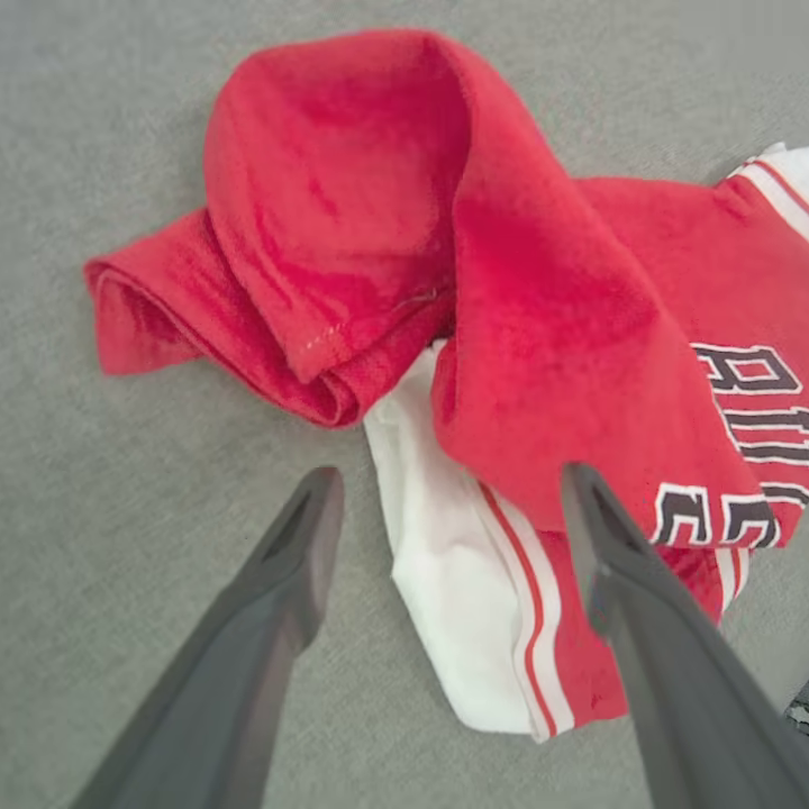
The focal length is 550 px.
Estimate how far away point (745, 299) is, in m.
0.250
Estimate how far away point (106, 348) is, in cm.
16.1
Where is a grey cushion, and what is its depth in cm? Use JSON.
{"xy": [10, 507], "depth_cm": 15.3}
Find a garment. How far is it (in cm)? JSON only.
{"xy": [680, 369], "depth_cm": 16.5}
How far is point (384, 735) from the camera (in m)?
0.186
